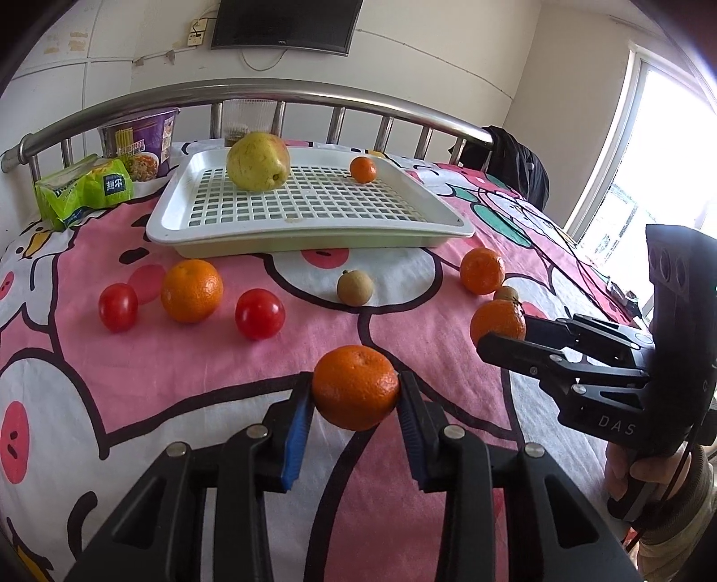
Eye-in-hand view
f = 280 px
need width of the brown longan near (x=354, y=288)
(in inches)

1 in

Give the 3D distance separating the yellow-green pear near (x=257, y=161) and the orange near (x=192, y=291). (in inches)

7 in

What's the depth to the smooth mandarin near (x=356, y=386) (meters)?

0.10 m

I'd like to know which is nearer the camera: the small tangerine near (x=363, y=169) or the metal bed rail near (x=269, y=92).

The small tangerine

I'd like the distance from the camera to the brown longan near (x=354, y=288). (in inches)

7 in

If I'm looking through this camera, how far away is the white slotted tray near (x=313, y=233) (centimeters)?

20 cm

